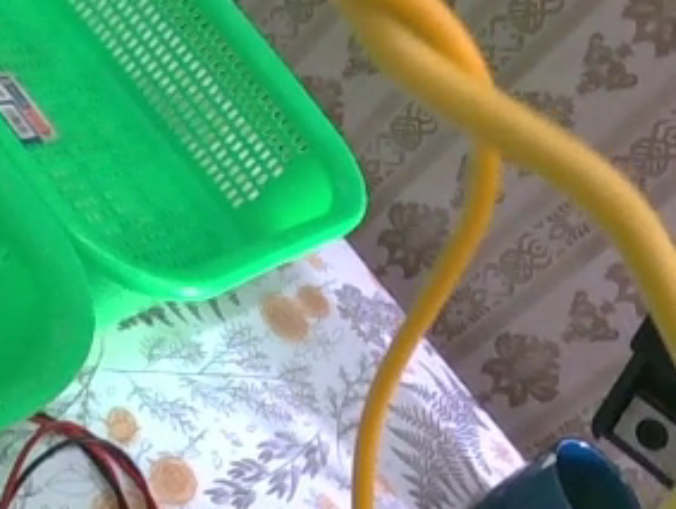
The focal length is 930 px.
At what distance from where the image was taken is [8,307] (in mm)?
379

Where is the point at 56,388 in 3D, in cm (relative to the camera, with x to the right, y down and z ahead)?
(-10.5, 5.0, 34.5)

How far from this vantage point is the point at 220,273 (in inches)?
17.86

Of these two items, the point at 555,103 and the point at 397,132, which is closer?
the point at 555,103

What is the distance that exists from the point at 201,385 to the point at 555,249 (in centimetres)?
32.7

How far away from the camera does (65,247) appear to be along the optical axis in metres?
0.389

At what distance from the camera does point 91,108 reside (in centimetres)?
62.7

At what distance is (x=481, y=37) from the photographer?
0.723 m

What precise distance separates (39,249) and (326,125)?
0.929 feet

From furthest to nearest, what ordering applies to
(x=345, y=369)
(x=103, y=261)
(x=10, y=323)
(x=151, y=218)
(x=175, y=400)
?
(x=345, y=369)
(x=151, y=218)
(x=175, y=400)
(x=103, y=261)
(x=10, y=323)

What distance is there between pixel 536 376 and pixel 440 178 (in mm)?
181

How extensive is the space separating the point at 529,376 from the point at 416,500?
0.205 m

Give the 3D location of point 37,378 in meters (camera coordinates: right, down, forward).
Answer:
(-0.111, 0.046, 0.343)

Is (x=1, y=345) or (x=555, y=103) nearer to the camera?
(x=1, y=345)

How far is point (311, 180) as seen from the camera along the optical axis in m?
0.617

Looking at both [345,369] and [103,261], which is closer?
[103,261]

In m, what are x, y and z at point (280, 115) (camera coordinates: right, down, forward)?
(-0.038, -0.092, 0.629)

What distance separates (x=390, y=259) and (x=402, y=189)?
6.2cm

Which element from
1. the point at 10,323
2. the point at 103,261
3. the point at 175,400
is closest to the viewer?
the point at 10,323

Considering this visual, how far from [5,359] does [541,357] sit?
0.492 metres

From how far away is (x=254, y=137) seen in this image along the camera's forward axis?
2.094 feet

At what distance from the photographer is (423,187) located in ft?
2.540

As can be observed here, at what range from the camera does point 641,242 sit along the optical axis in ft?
0.212
